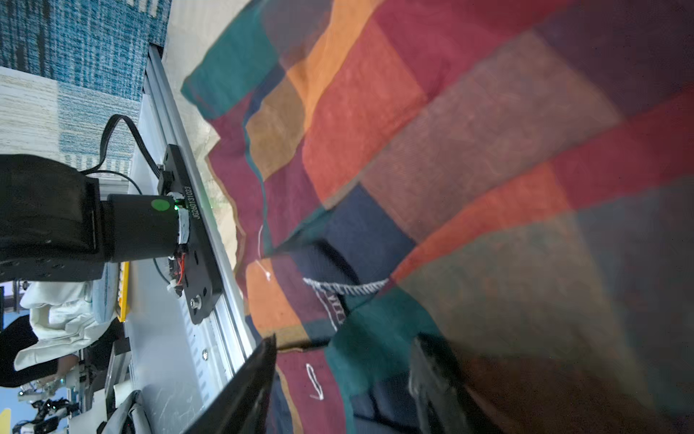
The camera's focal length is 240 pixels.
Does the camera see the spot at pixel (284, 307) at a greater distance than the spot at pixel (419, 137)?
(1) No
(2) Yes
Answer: 2
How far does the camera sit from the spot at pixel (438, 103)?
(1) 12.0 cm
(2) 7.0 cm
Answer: 2
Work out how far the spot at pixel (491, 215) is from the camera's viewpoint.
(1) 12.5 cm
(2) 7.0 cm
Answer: 2
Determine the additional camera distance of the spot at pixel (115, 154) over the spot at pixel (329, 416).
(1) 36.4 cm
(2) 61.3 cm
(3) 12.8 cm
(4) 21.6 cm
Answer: 1
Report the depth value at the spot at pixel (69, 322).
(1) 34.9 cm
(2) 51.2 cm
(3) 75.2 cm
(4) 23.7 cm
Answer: 2
